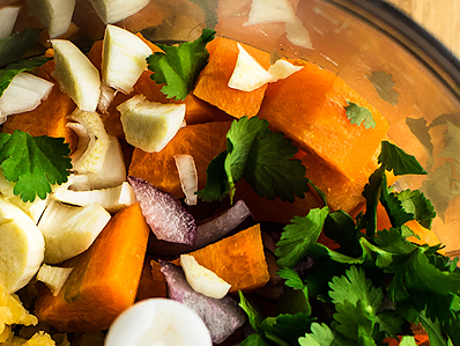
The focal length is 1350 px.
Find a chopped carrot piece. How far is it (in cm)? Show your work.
Location: (99, 278)
Endpoints: (61, 328), (143, 219)
Size in pixels = sqrt((143 - 61)^2 + (328 - 219)^2) = 136 px
Actual size ≈ 2.3 cm
Distance from the camera = focal length * actual size / size in pixels = 1350 * 2.3 / 136 = 22.8 cm
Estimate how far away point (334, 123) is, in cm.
22.3
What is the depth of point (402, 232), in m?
0.220
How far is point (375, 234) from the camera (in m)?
0.219
